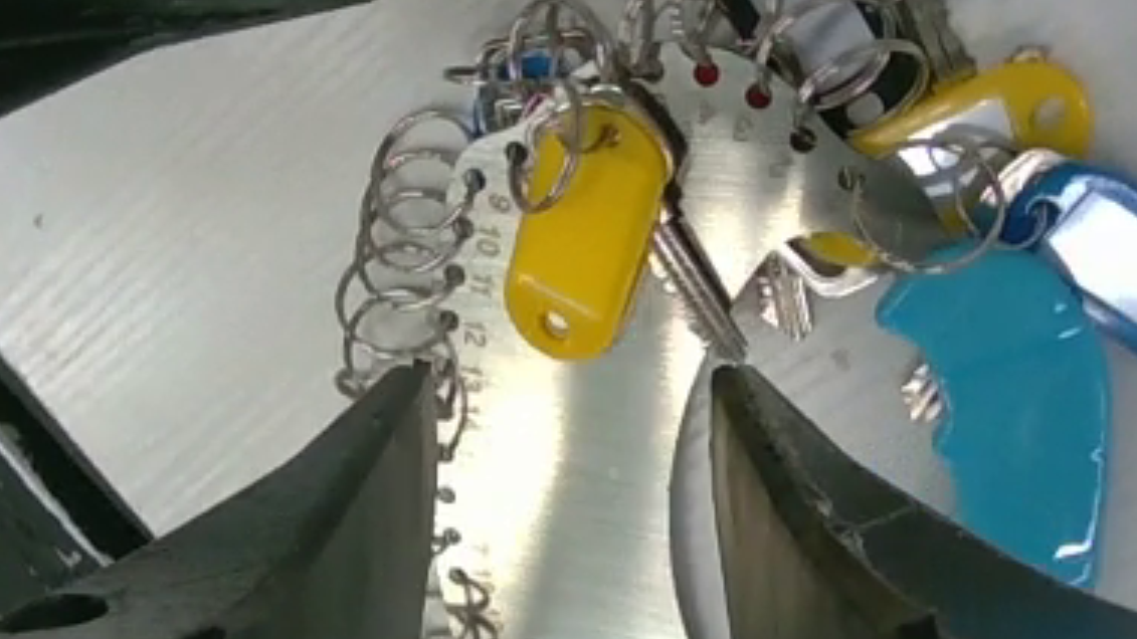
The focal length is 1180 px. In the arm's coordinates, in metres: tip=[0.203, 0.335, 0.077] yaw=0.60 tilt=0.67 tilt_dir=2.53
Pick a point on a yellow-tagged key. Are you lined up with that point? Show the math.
Yellow-tagged key: pixel (577, 263)
Spot straight below the gripper: (666, 264)
Error right in the picture ~ -0.012 m
Error up in the picture ~ 0.003 m
Picture right, in the arm's axes = (cos(yaw), sin(yaw)) = (cos(0.60), sin(0.60)) = (0.825, 0.565)
Picture up, in the arm's axes = (-sin(yaw), cos(yaw)) = (-0.565, 0.825)
Move = error right * picture right + error up * picture up = -0.012 * (0.825, 0.565) + 0.003 * (-0.565, 0.825) = (-0.012, -0.004) m
New position = tip + move = (0.203, 0.335) + (-0.012, -0.004) = (0.191, 0.331) m
Distance to move = sqrt((-0.012)**2 + (-0.004)**2) = 0.013 m
Lined up (within 0.02 m)? 0.013 < 0.02, so yes
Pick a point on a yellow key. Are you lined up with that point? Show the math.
Yellow key: pixel (1026, 100)
Spot straight below the gripper: (666, 264)
Error right in the picture ~ 0.057 m
Error up in the picture ~ 0.031 m
Picture right, in the arm's axes = (cos(yaw), sin(yaw)) = (cos(0.60), sin(0.60)) = (0.825, 0.565)
Picture up, in the arm's axes = (-sin(yaw), cos(yaw)) = (-0.565, 0.825)
Move = error right * picture right + error up * picture up = 0.057 * (0.825, 0.565) + 0.031 * (-0.565, 0.825) = (0.030, 0.058) m
New position = tip + move = (0.203, 0.335) + (0.030, 0.058) = (0.233, 0.393) m
Distance to move = sqrt(0.030**2 + 0.058**2) = 0.065 m
Lined up (within 0.02 m)? 0.065 >= 0.02, so no
